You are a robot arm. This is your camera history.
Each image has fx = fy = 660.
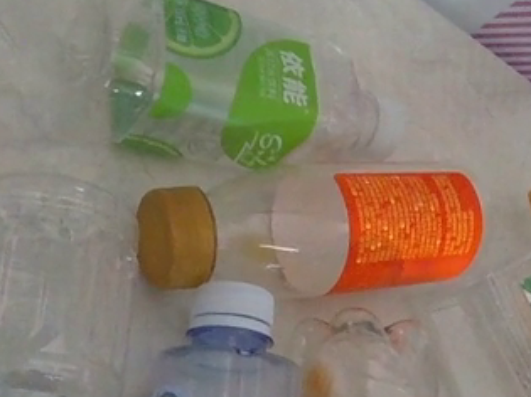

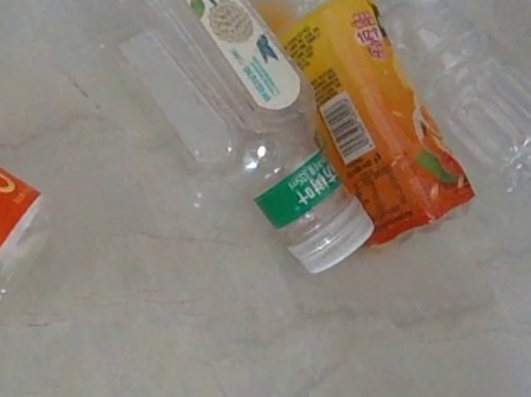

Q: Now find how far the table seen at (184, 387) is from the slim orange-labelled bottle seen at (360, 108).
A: Just about 16.3 cm.
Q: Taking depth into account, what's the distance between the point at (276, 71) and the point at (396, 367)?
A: Somewhere around 17.3 cm.
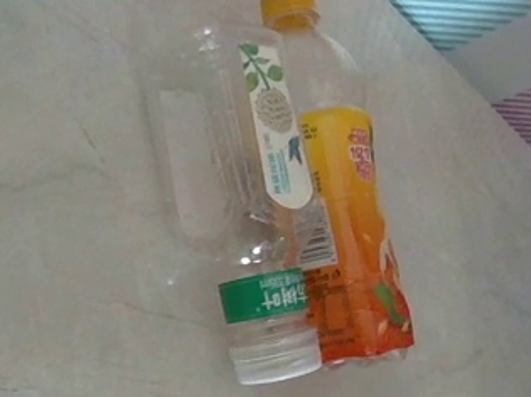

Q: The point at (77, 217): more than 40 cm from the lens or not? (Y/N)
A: N
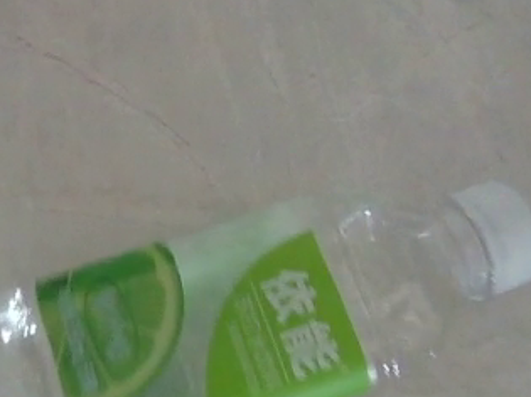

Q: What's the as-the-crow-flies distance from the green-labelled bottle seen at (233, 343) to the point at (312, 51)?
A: ~13.2 cm
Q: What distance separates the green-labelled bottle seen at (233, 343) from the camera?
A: Maybe 15.7 cm.
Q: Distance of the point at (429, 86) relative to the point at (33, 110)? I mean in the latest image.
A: I'd say 14.4 cm.
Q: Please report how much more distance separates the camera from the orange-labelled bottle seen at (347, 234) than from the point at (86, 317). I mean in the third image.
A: Just about 5.5 cm.
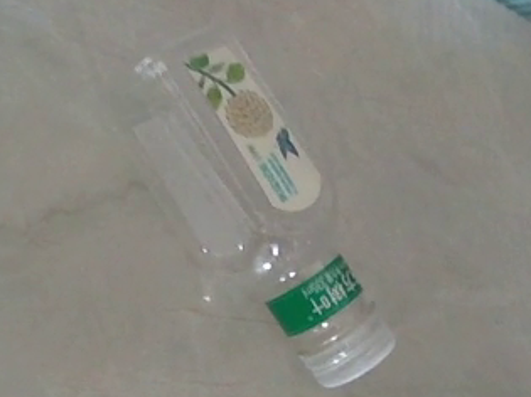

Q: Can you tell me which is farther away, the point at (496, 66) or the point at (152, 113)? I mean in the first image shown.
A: The point at (496, 66) is farther.
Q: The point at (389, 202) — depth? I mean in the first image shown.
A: 28.0 cm, roughly.
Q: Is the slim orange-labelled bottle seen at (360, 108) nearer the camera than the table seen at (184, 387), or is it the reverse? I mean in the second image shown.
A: It's the table.
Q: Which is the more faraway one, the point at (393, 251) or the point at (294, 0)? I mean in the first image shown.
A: the point at (294, 0)
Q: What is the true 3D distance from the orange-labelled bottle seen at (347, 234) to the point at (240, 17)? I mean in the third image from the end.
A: Straight line: 15.5 cm.
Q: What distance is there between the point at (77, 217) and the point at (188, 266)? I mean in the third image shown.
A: approx 6.3 cm
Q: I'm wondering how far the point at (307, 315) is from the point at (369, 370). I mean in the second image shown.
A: Around 4.6 cm, point to point.
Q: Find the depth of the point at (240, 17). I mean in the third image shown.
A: Roughly 39.8 cm from the viewpoint.
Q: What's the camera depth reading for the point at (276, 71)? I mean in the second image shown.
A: About 30.4 cm from the camera.
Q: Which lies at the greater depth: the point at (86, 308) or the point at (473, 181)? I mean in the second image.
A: That would be the point at (473, 181).
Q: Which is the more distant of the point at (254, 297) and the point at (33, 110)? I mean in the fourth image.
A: The point at (33, 110), by depth.
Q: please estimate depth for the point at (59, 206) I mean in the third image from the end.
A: I'd say 27.4 cm.
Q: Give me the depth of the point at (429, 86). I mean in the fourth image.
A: 25.2 cm or so.
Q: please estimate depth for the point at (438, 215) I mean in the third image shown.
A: Close to 51.1 cm.
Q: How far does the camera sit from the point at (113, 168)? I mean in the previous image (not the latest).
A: Depth: 22.7 cm.
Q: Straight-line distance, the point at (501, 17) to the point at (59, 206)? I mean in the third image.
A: 42.5 cm or so.
